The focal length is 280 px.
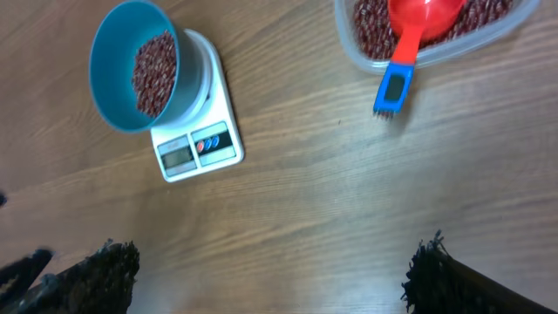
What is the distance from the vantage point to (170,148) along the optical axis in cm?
44.8

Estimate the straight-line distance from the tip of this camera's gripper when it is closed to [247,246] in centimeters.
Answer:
34.3

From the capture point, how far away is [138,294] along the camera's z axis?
20.67 inches

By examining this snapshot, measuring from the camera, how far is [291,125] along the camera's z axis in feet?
1.255

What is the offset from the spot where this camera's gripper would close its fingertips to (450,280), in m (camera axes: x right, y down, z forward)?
(0.048, -0.001, -0.018)

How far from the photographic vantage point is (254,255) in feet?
1.365

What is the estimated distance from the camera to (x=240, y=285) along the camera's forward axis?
1.407ft

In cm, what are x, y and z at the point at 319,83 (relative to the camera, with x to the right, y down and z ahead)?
(5.5, -9.3, 36.4)

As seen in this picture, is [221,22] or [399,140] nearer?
[399,140]

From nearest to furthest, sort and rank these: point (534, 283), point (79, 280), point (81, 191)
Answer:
point (79, 280)
point (534, 283)
point (81, 191)

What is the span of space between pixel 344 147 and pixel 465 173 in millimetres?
132

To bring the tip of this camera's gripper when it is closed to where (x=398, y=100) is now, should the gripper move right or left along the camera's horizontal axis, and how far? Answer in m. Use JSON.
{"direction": "right", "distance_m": 0.105}

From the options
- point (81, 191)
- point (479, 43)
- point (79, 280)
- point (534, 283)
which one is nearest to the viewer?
point (79, 280)

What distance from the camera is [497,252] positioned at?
0.957 feet

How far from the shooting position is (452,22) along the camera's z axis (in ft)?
0.835

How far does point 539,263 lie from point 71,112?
0.780m

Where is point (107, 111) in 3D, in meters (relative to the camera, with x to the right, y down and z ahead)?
(-0.238, -0.063, 0.396)

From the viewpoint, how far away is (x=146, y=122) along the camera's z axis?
413mm

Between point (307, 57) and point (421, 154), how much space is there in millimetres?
185

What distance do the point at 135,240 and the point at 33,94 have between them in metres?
0.439

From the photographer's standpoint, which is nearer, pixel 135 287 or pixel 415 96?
pixel 415 96

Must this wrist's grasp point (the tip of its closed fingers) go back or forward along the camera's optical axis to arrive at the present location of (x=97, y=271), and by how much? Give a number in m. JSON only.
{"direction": "back", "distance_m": 0.021}

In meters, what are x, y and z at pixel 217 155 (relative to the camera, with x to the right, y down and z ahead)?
(-0.087, 0.000, 0.416)

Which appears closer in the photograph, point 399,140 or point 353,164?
point 399,140

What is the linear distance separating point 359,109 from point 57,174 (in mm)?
656

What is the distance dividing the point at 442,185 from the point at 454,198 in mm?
18

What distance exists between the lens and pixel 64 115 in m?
0.600
